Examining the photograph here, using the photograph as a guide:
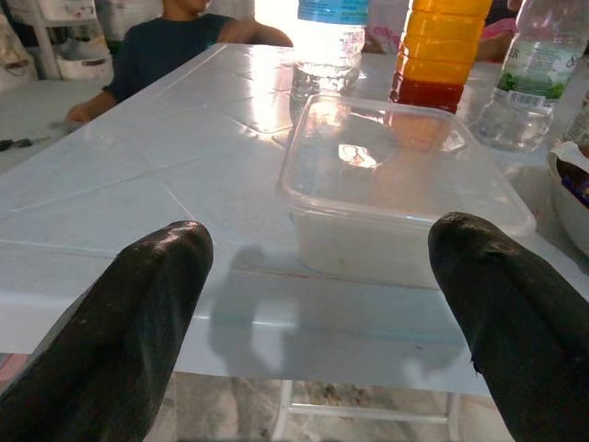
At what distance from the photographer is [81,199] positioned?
0.757 feet

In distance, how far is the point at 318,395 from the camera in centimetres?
90.4

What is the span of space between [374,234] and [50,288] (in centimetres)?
14.7

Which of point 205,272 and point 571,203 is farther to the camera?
point 571,203

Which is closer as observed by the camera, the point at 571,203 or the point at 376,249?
the point at 376,249

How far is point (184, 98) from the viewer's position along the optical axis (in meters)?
0.431

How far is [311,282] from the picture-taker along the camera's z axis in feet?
0.608

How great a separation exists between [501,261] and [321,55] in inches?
12.10

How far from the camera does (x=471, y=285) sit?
0.268 ft

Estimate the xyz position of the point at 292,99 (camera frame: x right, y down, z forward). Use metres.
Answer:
(-0.007, -0.149, 0.464)

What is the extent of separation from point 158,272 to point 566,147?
29.2cm

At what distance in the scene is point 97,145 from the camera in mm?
299

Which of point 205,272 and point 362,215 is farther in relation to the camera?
point 362,215

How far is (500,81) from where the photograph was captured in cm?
35.9

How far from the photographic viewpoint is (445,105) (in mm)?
331

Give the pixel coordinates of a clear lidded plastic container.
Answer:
[405,176]

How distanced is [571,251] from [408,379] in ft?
0.428

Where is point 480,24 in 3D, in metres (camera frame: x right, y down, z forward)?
(0.148, -0.159, 0.301)
